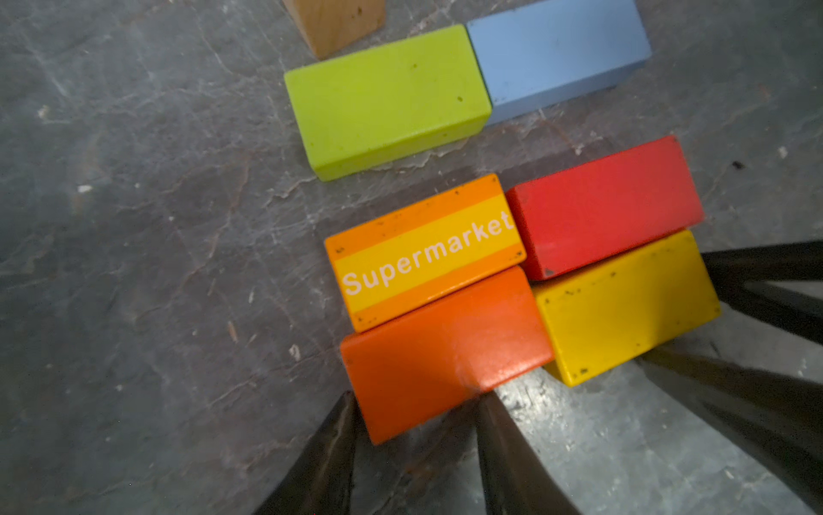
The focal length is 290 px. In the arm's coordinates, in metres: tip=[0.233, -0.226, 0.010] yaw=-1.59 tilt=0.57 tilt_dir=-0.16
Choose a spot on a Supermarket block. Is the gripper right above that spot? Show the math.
Supermarket block: at (425, 252)
Going straight down, the gripper lands at: (415, 412)
Offset right in the picture ≈ 0.002 m
Offset up in the picture ≈ 0.049 m
Picture right, in the arm's axes = (cos(yaw), sin(yaw)) = (cos(-1.59), sin(-1.59)) = (-0.019, -1.000)
Picture up, in the arm's axes = (-sin(yaw), cos(yaw)) = (1.000, -0.019)
Move = offset right * picture right + offset up * picture up = 0.002 * (-0.019, -1.000) + 0.049 * (1.000, -0.019) = (0.049, -0.003) m
Target = tip + move = (0.233, -0.226) + (0.049, -0.003) = (0.282, -0.229) m
Distance to move = sqrt(0.049^2 + (-0.003)^2) = 0.049 m
Lined up (within 0.02 m)? 0.049 >= 0.02, so no
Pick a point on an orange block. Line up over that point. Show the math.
Orange block: at (445, 352)
Going straight down, the gripper lands at: (415, 412)
Offset right in the picture ≈ 0.008 m
Offset up in the picture ≈ 0.020 m
Picture right, in the arm's axes = (cos(yaw), sin(yaw)) = (cos(-1.59), sin(-1.59)) = (-0.019, -1.000)
Picture up, in the arm's axes = (-sin(yaw), cos(yaw)) = (1.000, -0.019)
Move = offset right * picture right + offset up * picture up = 0.008 * (-0.019, -1.000) + 0.020 * (1.000, -0.019) = (0.020, -0.008) m
Target = tip + move = (0.233, -0.226) + (0.020, -0.008) = (0.253, -0.234) m
Distance to move = sqrt(0.020^2 + (-0.008)^2) = 0.022 m
Lined up before the move (within 0.02 m)? 0.022 >= 0.02, so no
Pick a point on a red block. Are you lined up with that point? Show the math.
Red block: at (605, 205)
Going straight down, the gripper lands at: (415, 412)
Offset right in the picture ≈ 0.062 m
Offset up in the picture ≈ 0.063 m
Picture right, in the arm's axes = (cos(yaw), sin(yaw)) = (cos(-1.59), sin(-1.59)) = (-0.019, -1.000)
Picture up, in the arm's axes = (-sin(yaw), cos(yaw)) = (1.000, -0.019)
Move = offset right * picture right + offset up * picture up = 0.062 * (-0.019, -1.000) + 0.063 * (1.000, -0.019) = (0.062, -0.063) m
Target = tip + move = (0.233, -0.226) + (0.062, -0.063) = (0.295, -0.289) m
Distance to move = sqrt(0.062^2 + (-0.063)^2) = 0.088 m
Lined up (within 0.02 m)? 0.088 >= 0.02, so no
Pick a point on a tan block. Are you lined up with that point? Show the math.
Tan block: at (337, 22)
Going straight down, the gripper lands at: (415, 412)
Offset right in the picture ≈ -0.026 m
Offset up in the picture ≈ 0.120 m
Picture right, in the arm's axes = (cos(yaw), sin(yaw)) = (cos(-1.59), sin(-1.59)) = (-0.019, -1.000)
Picture up, in the arm's axes = (-sin(yaw), cos(yaw)) = (1.000, -0.019)
Move = offset right * picture right + offset up * picture up = -0.026 * (-0.019, -1.000) + 0.120 * (1.000, -0.019) = (0.120, 0.024) m
Target = tip + move = (0.233, -0.226) + (0.120, 0.024) = (0.353, -0.202) m
Distance to move = sqrt(0.120^2 + 0.024^2) = 0.122 m
Lined up (within 0.02 m)? 0.122 >= 0.02, so no
